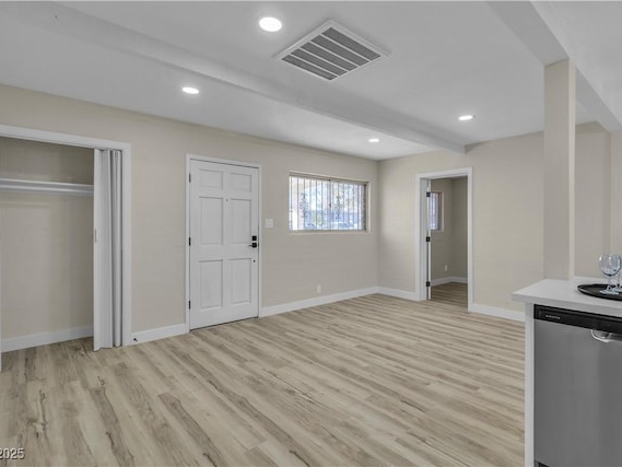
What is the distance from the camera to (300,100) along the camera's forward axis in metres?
3.05

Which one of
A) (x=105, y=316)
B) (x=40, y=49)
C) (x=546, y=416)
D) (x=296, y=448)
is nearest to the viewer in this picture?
(x=546, y=416)

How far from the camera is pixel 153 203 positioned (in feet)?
12.6

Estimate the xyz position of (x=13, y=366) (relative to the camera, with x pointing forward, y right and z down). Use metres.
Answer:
(3.06, -2.62, 1.17)

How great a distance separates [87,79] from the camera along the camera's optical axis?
2880 mm

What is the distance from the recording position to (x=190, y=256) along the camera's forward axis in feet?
13.6

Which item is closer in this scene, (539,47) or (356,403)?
(539,47)

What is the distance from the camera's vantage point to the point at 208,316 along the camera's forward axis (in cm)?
430

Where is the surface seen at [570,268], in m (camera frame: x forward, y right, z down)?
(2.10, 1.58, 0.21)

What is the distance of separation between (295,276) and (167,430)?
10.5 feet

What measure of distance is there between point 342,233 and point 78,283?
12.4ft

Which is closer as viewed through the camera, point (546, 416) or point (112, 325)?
point (546, 416)

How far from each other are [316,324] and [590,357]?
324cm

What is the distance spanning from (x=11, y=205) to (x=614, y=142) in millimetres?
6504

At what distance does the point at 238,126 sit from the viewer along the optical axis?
4215 mm

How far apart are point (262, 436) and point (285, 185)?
3575mm

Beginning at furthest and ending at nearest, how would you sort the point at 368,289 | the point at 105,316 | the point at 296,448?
1. the point at 368,289
2. the point at 105,316
3. the point at 296,448

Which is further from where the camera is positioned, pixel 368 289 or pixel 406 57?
pixel 368 289

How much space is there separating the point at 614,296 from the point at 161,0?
2.69m

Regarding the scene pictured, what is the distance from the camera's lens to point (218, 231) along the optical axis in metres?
4.38

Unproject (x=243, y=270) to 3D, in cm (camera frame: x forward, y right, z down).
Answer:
(464, -91, 50)

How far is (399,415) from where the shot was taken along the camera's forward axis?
2.29 meters

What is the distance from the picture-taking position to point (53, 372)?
2.96m
